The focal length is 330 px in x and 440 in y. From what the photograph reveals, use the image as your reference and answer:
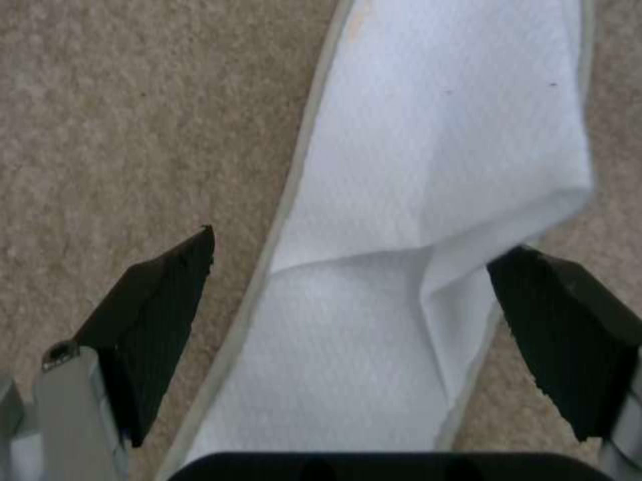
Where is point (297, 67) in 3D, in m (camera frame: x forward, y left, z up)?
(0.165, 0.012, 0.066)

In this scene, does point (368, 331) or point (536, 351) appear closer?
point (536, 351)

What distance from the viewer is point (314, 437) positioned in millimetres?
143

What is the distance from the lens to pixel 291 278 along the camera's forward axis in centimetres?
15.0

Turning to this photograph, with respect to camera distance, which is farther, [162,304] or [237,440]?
[237,440]

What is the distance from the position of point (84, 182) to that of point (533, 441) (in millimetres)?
232

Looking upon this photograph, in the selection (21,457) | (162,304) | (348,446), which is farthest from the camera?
(348,446)

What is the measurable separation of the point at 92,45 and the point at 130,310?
14.0 cm

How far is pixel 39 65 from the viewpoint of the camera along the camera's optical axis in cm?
16.1

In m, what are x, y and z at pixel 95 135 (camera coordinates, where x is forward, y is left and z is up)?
(0.158, 0.111, 0.038)

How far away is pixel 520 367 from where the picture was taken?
0.492ft

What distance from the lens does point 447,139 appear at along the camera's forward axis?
5.00 inches

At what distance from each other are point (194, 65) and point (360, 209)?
102 mm

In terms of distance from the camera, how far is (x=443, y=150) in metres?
0.127

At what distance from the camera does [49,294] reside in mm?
149

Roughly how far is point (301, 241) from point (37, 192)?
129 mm

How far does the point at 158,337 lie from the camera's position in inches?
3.33

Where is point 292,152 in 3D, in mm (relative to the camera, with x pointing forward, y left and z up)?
(161, 14, 32)

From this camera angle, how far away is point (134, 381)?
0.073 m

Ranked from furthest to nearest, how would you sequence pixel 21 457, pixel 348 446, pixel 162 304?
pixel 348 446
pixel 162 304
pixel 21 457

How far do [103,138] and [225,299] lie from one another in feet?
0.280

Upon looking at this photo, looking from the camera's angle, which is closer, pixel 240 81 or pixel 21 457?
pixel 21 457

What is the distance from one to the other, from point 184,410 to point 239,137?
101 mm
